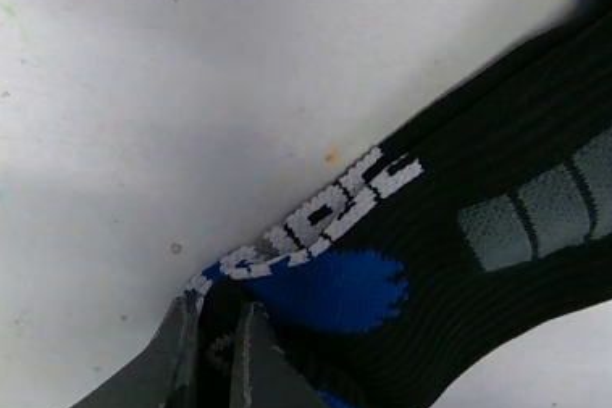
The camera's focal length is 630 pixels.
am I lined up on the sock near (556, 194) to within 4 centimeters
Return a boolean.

false

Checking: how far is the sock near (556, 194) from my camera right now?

The camera is 15.2 centimeters from the sock near (556, 194).

